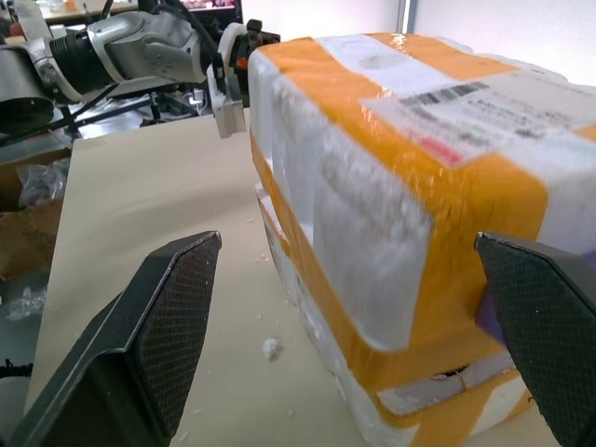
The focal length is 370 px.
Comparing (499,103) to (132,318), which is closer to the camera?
(132,318)

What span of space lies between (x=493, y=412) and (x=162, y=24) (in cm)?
41.2

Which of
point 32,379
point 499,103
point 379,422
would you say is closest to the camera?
point 499,103

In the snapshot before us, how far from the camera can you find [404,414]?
0.18m

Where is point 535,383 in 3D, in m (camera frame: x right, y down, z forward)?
(0.051, 0.033, 0.076)

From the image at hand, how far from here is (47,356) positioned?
34.3cm

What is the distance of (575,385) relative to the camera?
0.215 feet

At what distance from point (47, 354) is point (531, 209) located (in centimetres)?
40.4

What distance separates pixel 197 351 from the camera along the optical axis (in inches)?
3.26

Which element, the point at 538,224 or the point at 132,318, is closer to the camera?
the point at 132,318

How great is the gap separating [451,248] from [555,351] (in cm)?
3.9

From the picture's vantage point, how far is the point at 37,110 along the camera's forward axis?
1.193 feet

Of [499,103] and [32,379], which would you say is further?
[32,379]

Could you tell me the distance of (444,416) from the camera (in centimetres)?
19.9

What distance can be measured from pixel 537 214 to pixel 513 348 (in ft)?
0.15

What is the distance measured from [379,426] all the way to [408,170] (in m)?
0.16

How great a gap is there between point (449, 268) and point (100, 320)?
9.1cm

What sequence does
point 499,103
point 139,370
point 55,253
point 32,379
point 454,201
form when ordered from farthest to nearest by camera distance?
1. point 55,253
2. point 32,379
3. point 499,103
4. point 454,201
5. point 139,370

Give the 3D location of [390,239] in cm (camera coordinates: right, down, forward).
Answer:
(3.0, 0.5, 11.2)

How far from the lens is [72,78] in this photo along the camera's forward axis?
362mm

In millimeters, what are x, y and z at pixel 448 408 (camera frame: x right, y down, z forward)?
(82, 97, 193)

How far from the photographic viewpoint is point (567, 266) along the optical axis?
2.82 inches

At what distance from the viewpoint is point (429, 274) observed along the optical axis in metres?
0.11
